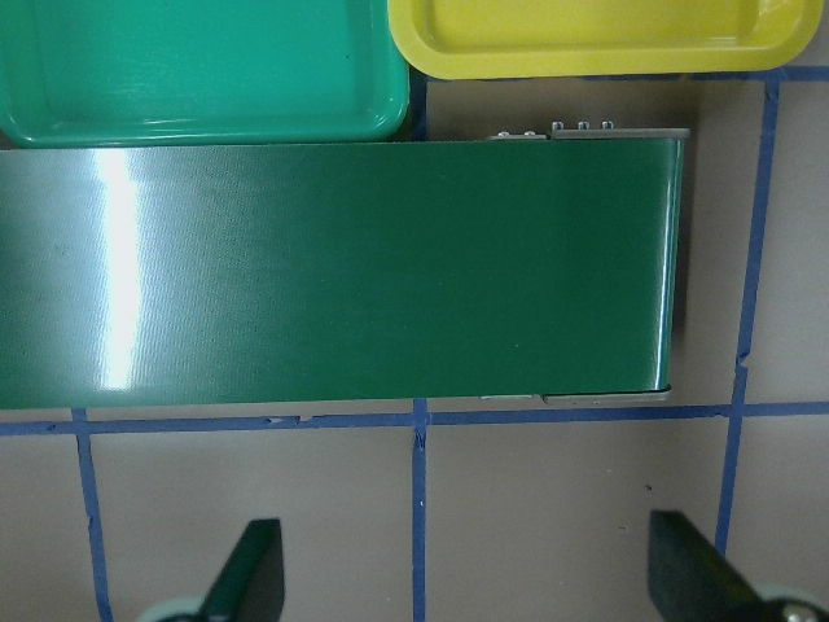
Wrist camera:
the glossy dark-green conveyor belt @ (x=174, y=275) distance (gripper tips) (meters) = 0.250
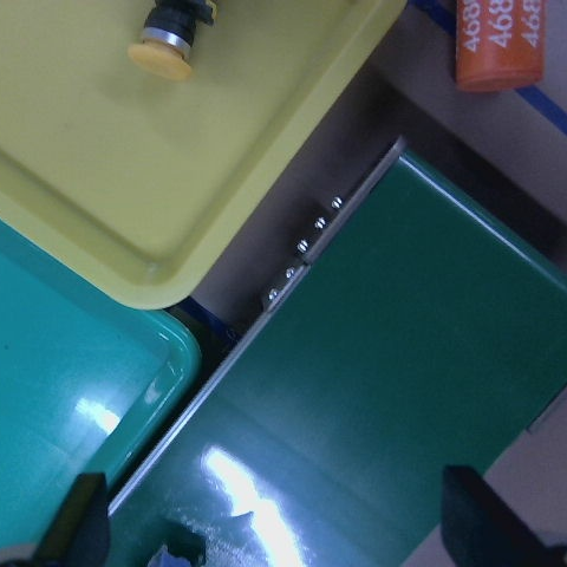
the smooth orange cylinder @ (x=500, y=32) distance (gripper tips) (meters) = 0.259
